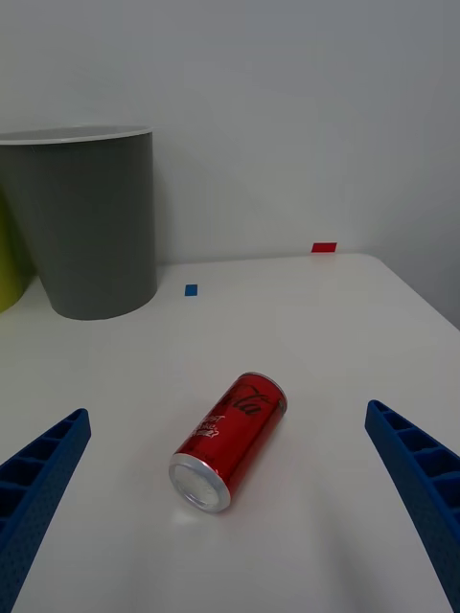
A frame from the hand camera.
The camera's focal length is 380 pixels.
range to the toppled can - 27.3 cm
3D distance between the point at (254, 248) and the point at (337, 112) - 25.0 cm
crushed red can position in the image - No crushed red can in view
